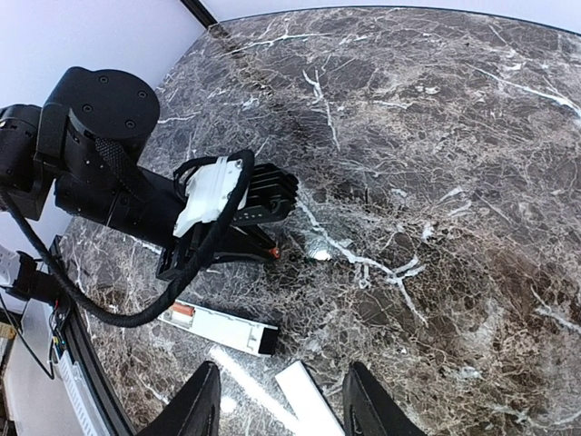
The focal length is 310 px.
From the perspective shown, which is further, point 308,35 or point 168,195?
point 308,35

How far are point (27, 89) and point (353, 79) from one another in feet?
2.309

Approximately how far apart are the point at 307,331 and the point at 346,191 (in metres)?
0.138

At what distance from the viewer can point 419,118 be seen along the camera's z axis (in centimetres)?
28.9

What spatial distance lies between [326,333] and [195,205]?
0.494 ft

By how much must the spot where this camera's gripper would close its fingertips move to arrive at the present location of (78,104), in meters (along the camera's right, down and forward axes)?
(-0.112, -0.115, 0.044)

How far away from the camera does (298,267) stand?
29.2 centimetres

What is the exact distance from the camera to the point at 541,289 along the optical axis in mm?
175

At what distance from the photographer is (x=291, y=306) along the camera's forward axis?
279 mm

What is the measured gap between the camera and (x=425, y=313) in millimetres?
218

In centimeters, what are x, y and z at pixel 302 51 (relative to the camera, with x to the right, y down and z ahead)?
(3.3, -26.2, 44.0)

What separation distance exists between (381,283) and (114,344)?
37.9 cm

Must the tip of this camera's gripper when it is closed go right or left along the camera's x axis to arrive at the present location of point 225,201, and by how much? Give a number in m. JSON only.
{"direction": "left", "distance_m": 0.036}

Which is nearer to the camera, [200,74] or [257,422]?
[257,422]

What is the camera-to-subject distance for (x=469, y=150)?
0.249 metres

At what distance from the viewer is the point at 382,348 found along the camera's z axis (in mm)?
223

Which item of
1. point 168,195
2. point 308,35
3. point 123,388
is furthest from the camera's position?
point 308,35

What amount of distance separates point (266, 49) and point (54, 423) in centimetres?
81.0

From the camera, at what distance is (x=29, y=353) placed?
545 mm

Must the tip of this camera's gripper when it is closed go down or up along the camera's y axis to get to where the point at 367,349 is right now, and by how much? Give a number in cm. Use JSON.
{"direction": "down", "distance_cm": 5.3}

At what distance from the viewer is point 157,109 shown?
17.0 cm

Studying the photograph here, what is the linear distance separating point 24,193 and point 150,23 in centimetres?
71.4

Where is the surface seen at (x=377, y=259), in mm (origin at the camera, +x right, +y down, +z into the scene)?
(82, 35, 257)

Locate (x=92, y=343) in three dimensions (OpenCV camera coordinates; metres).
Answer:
(-0.310, 0.204, 0.416)

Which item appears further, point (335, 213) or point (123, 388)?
point (123, 388)

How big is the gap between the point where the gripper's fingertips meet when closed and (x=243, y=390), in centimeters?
20.8

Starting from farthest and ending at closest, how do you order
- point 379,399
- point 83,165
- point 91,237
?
point 91,237, point 83,165, point 379,399
